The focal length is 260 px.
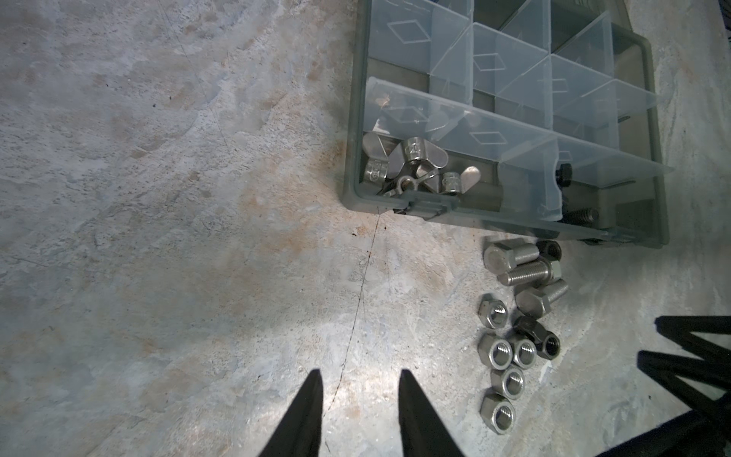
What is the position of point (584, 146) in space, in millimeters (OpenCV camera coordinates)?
(176, -64, 201)

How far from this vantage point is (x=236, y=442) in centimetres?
16.3

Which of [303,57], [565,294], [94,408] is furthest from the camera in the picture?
[565,294]

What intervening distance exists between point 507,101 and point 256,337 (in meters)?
0.281

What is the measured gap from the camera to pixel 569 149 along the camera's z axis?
0.683 feet

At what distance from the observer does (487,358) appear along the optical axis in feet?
0.688

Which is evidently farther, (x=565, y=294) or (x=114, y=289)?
(x=565, y=294)

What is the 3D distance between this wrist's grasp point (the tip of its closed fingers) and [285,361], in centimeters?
10.1

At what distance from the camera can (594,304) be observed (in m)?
0.265

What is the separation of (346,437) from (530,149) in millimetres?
248

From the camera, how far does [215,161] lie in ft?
0.582

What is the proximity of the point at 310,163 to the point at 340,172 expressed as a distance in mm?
24

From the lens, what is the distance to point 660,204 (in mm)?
236

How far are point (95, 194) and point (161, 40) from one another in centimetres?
10.7

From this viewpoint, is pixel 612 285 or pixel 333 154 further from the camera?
pixel 612 285

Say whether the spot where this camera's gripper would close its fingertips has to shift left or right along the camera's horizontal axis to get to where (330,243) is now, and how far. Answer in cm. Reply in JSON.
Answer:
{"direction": "left", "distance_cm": 2.2}

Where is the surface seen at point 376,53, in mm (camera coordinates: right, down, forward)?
(13, -141, 215)

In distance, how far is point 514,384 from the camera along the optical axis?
0.216 meters

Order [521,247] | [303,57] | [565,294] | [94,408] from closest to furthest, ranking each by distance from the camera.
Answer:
1. [94,408]
2. [303,57]
3. [521,247]
4. [565,294]

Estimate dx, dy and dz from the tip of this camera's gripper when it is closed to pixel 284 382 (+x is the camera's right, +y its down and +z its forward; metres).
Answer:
(-0.051, 0.044, 0.080)

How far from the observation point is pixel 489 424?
20.7 centimetres

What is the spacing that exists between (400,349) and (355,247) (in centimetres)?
8.2

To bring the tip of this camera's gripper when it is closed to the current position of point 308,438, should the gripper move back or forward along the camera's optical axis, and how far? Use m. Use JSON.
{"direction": "back", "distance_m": 0.024}

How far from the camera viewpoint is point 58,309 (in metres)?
0.146

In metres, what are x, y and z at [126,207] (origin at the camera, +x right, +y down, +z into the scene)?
(-0.146, -0.015, 0.160)

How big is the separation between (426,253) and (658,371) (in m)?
0.164

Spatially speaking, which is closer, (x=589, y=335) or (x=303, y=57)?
(x=303, y=57)
